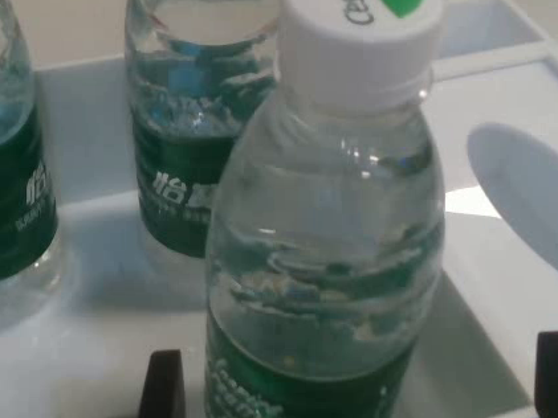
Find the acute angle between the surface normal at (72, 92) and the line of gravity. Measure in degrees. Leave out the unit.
90
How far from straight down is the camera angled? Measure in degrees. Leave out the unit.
45
